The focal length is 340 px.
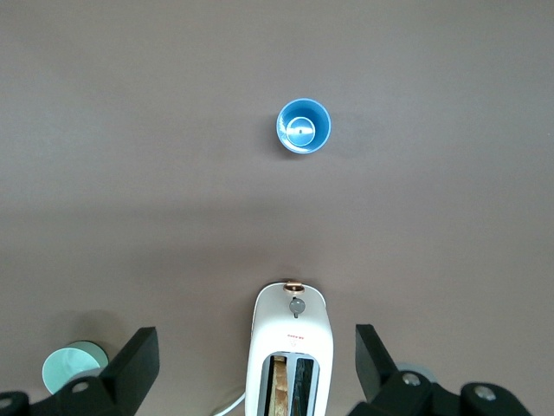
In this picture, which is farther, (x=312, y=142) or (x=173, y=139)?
(x=173, y=139)

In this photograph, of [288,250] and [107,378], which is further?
[288,250]

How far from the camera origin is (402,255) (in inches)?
25.43

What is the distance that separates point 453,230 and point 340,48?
1.301 feet

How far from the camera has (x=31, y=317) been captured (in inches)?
27.03

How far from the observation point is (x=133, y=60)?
59.9 centimetres

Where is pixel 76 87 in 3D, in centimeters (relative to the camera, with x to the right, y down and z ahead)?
(-37.1, -22.4, 60.8)

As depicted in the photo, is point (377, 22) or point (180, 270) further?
point (180, 270)

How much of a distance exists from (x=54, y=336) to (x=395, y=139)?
792 millimetres

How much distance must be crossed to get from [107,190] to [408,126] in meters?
0.58

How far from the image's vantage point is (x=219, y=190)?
635 mm

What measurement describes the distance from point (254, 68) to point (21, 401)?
0.59 m

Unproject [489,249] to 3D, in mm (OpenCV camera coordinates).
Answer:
(405, 77, 640)

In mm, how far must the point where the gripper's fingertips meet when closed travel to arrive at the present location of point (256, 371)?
402

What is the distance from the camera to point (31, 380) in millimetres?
710

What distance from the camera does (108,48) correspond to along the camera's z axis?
1.958 feet

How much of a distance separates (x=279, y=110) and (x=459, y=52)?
0.33 m

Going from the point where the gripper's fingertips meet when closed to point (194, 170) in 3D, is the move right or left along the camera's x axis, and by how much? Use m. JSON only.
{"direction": "left", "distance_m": 0.149}

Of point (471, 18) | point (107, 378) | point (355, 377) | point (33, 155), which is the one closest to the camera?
point (107, 378)

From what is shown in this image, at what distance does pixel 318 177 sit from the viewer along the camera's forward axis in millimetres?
627

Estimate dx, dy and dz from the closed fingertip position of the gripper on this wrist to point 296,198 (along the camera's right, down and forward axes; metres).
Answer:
(0.043, -0.079, 0.470)

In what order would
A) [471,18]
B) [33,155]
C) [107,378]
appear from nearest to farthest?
1. [107,378]
2. [471,18]
3. [33,155]

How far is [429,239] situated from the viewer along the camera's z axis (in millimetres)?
640

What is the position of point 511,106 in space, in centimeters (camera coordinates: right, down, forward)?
(41.7, -18.6, 59.7)

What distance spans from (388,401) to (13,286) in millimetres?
823

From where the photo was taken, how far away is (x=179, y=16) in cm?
58.7

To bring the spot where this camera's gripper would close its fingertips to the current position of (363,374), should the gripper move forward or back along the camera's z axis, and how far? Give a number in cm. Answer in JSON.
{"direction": "back", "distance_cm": 3.2}
